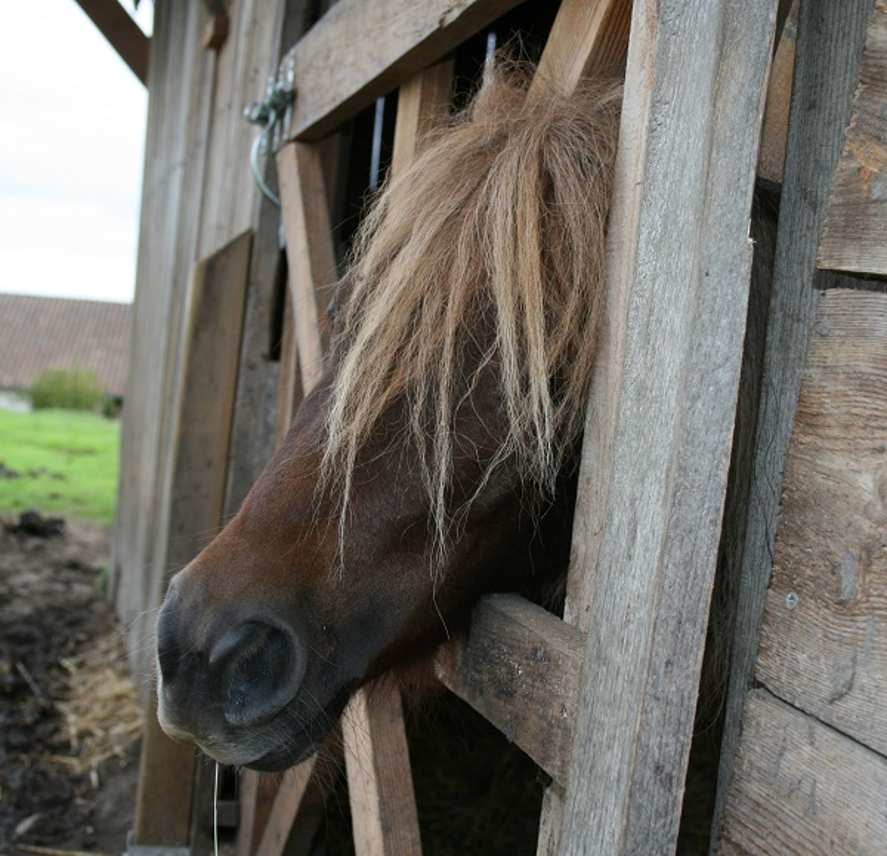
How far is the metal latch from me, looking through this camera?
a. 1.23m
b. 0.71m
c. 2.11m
c

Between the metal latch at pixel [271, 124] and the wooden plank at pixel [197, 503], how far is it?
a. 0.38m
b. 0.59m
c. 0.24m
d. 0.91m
b

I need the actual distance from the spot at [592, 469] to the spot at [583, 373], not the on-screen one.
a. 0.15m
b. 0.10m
b

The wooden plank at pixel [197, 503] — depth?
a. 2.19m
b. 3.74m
a

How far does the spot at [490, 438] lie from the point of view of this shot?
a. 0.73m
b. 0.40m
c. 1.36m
c

